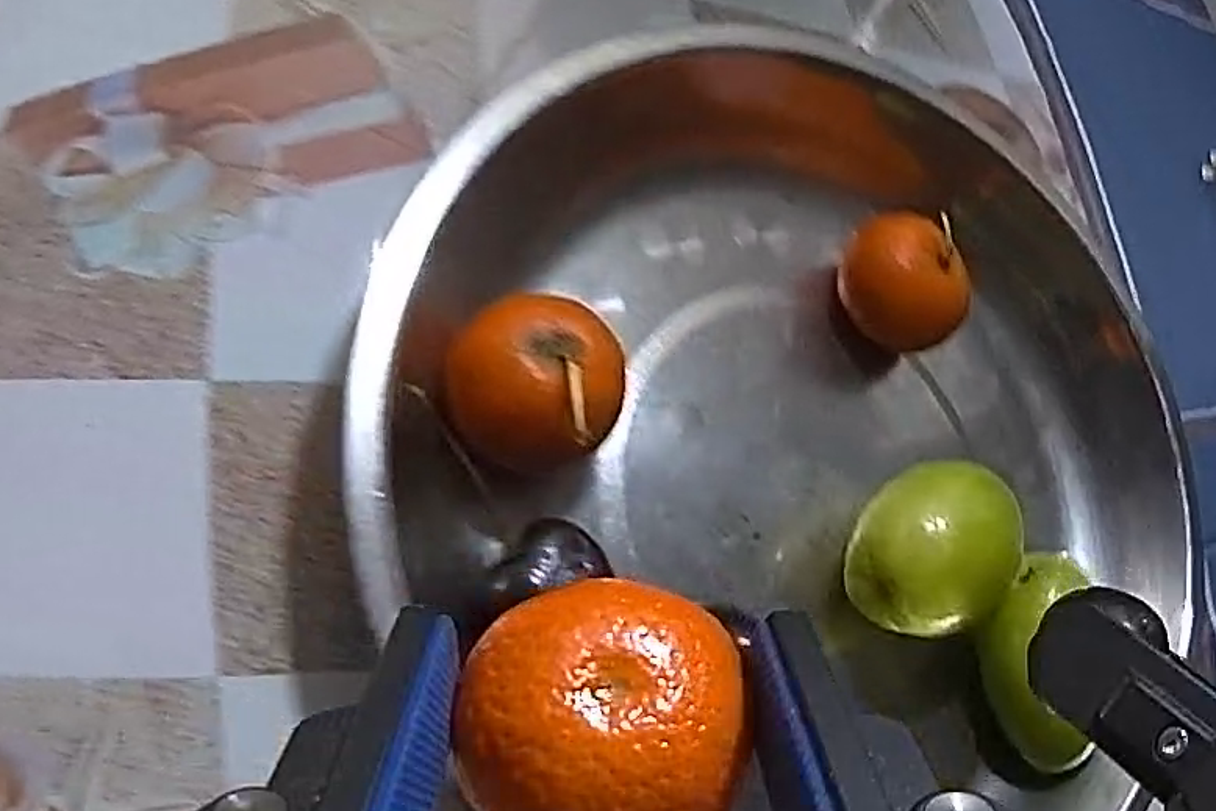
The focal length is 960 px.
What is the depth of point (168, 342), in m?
0.191
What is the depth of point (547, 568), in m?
0.185
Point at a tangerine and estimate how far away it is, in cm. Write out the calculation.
Position in the image: (536, 369)
Edges: (469, 447), (598, 318)
Size in the image = √((598 − 469)² + (447 − 318)²) = 182 px
Actual size ≈ 3.6 cm
Depth = focal length × actual size ÷ size in the image = 960 × 3.6 ÷ 182 = 19.0 cm
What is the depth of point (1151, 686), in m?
0.135
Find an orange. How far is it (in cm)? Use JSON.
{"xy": [605, 700], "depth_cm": 10.6}
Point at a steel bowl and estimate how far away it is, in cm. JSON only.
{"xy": [683, 186], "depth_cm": 24.7}
